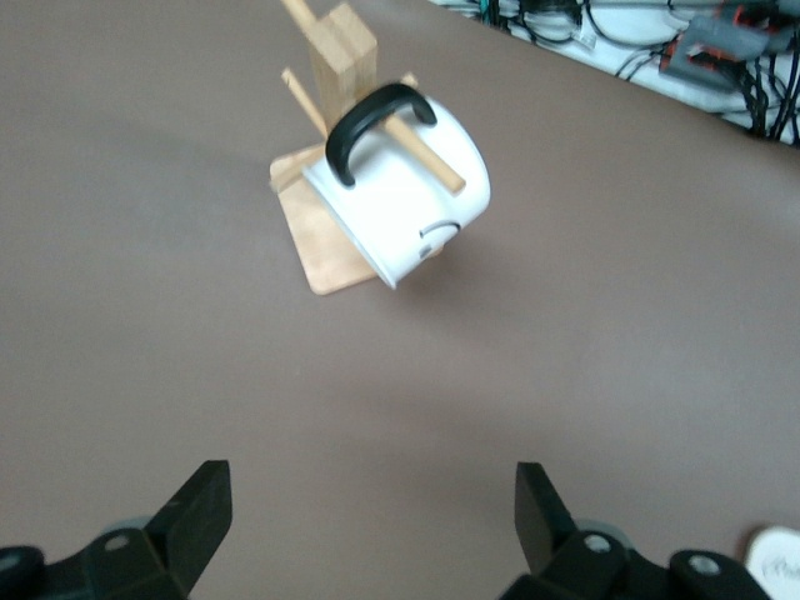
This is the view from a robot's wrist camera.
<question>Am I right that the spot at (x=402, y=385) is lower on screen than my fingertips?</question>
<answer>no</answer>
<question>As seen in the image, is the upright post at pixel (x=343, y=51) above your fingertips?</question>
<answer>yes</answer>
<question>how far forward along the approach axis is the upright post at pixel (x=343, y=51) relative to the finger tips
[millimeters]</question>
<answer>roughly 78 mm</answer>
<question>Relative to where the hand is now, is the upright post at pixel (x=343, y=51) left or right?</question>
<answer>left</answer>
